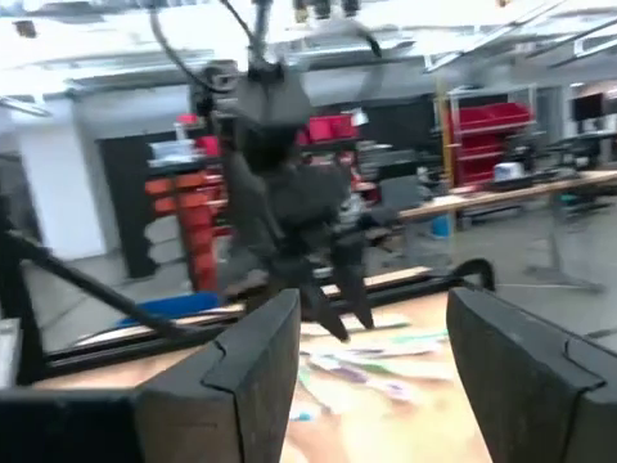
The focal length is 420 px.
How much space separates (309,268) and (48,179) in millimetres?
5605

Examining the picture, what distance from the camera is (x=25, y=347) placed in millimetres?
644

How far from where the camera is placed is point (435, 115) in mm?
5101

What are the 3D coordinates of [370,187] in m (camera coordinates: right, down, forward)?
(0.364, -0.255, 2.396)

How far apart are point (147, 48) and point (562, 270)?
14.903 feet

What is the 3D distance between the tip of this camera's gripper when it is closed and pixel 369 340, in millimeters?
524

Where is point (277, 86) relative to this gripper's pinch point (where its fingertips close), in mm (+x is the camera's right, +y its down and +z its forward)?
(-43, -141, 244)

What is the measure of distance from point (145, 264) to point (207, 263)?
1.813 metres

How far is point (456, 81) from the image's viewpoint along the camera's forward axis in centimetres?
519.4

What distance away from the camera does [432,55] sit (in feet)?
16.921

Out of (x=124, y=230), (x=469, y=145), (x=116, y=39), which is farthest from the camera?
(x=469, y=145)

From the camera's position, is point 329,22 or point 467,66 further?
point 467,66

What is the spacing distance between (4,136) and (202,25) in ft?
8.777

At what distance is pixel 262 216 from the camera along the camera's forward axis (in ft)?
1.251

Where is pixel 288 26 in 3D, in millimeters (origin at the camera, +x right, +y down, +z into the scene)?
(-211, -2247, 4587)

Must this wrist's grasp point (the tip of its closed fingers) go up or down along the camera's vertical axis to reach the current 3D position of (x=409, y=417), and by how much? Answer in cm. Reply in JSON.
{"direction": "down", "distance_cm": 17.2}

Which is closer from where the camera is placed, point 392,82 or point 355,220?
point 355,220

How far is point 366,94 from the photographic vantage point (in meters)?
5.192

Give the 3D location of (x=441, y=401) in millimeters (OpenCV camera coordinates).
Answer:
(142, 182, 434)

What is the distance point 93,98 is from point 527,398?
5.743 metres

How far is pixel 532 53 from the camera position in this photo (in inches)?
201.72

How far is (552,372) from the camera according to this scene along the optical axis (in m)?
0.061

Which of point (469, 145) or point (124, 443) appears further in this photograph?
point (469, 145)

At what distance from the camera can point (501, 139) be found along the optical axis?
4.919 m

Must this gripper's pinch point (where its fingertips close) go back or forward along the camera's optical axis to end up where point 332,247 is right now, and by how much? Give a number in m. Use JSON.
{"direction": "forward", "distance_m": 0.281}

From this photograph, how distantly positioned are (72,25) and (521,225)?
16.717 feet

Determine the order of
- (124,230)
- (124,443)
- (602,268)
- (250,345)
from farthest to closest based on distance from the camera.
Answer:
(124,230) → (602,268) → (250,345) → (124,443)
